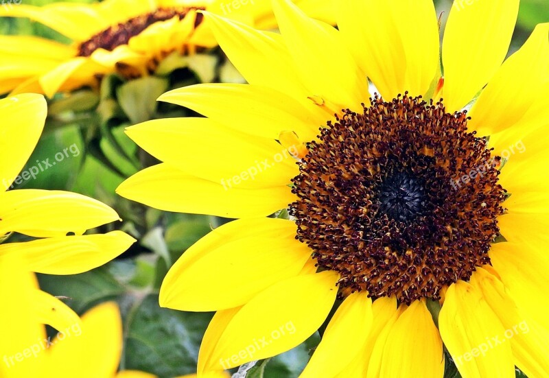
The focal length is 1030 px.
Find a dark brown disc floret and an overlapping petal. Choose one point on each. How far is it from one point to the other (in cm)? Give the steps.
Dark brown disc floret: at (399, 198), depth ~ 34.8 cm
Overlapping petal: at (202, 194), depth ~ 36.8 cm
Gap across the image ~ 6.8 cm
Depth gap = 36.8 - 34.8 = 2.0 cm
Distance = sqrt(gap across the image**2 + depth gap**2) = sqrt(6.8**2 + 2.0**2) = 7.1 cm
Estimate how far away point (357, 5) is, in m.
0.353
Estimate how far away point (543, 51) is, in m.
0.333
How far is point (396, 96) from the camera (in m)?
0.361
